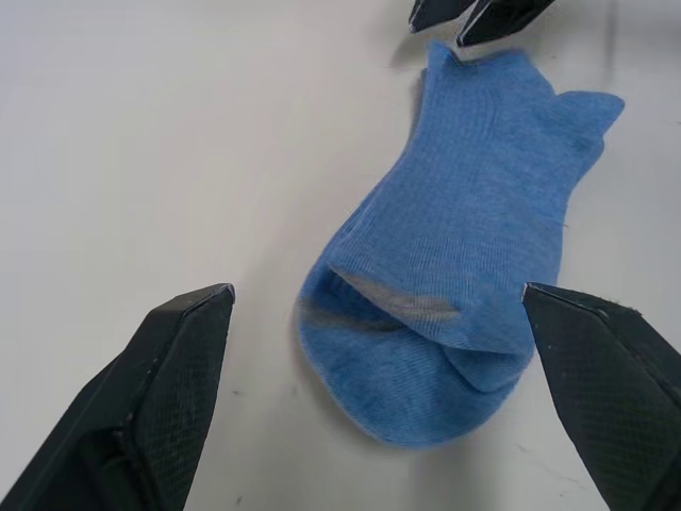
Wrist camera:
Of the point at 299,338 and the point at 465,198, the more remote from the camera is the point at 465,198.
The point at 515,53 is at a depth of 233 mm.
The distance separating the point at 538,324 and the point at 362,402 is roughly 56 mm.
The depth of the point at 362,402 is 123 mm.
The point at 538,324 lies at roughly 94 mm from the camera.
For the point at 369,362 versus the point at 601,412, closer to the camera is the point at 601,412.
